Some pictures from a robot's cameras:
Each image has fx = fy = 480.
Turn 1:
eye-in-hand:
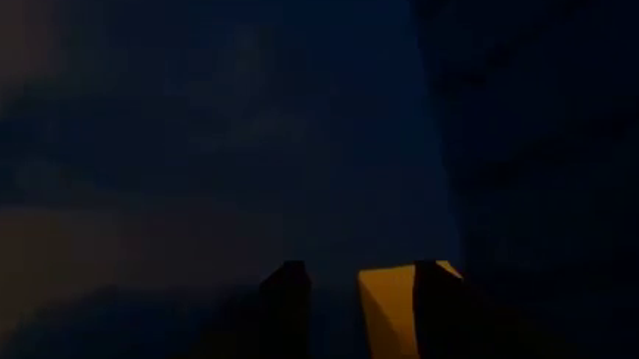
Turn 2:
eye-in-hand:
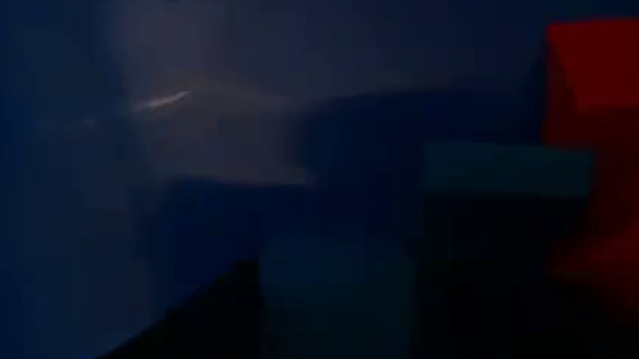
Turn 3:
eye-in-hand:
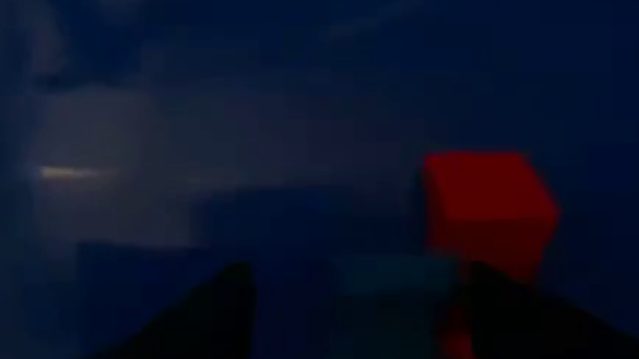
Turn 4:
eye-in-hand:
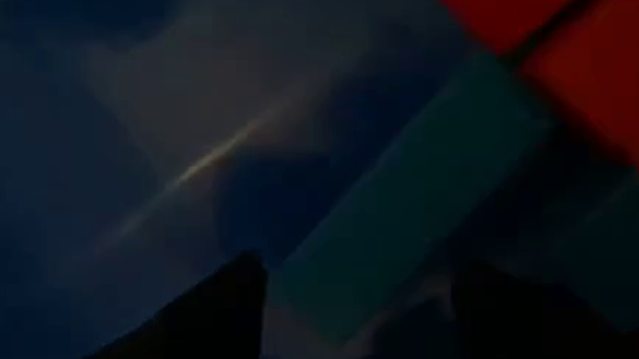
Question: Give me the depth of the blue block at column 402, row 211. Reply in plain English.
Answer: It's about 0.121 metres away.

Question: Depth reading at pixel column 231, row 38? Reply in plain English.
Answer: It's 0.150 metres away.

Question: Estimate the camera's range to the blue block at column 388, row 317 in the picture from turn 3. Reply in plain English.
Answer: 0.107 metres from the camera.

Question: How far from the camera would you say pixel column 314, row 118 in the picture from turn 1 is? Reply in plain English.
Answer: About 0.149 metres from the camera.

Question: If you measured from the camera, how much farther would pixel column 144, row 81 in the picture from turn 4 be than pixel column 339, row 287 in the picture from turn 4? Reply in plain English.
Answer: Pixel column 144, row 81 in the picture from turn 4 is 0.029 metres farther back.

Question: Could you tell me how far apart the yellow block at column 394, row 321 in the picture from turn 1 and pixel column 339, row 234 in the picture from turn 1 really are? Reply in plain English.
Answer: Straight line: 0.031 metres.

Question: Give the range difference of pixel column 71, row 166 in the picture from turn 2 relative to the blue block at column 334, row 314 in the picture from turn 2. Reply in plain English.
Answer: It's 0.024 metres deeper.

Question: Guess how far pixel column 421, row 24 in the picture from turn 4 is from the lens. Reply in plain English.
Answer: It's 0.142 metres away.

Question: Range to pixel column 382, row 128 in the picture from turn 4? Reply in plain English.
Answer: 0.147 metres, roughly.

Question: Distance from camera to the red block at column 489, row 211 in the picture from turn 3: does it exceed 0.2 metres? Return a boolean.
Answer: false

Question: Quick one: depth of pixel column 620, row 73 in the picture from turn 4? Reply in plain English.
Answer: Maybe 0.110 metres.

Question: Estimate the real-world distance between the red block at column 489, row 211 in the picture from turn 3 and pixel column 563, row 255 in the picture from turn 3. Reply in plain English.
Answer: Around 0.043 metres, point to point.

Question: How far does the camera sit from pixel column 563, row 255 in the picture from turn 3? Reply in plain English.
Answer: About 0.142 metres.

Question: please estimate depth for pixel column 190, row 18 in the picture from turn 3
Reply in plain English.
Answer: Looks like 0.140 metres.

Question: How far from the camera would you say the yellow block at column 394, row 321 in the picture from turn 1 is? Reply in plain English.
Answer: 0.123 metres or so.

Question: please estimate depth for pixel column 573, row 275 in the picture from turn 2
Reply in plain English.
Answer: It's about 0.089 metres away.

